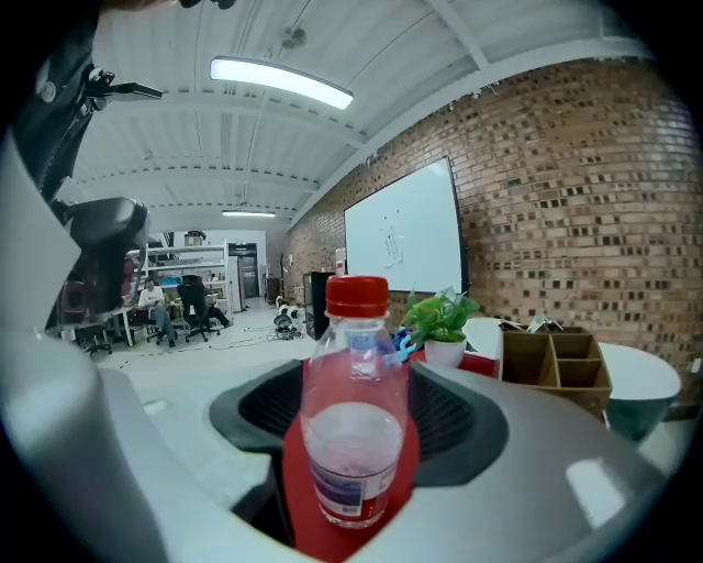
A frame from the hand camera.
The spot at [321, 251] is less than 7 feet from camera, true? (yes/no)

no

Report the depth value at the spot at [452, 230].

3.0 feet

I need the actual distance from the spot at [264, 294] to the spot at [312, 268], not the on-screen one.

11.1 feet

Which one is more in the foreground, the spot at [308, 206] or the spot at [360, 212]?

the spot at [360, 212]

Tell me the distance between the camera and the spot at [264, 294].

18.6 feet

